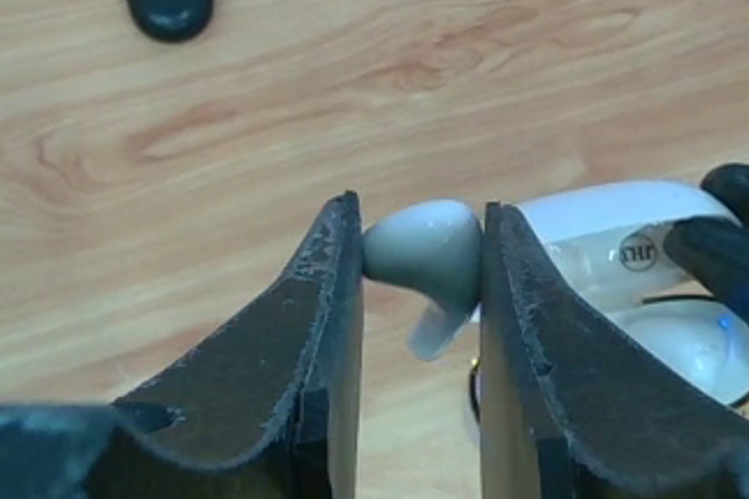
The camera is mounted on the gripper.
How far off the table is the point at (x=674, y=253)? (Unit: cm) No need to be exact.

31 centimetres

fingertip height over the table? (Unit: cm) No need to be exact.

33 centimetres

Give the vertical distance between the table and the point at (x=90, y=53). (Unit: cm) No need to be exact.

0 centimetres

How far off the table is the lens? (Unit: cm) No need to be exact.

47 centimetres

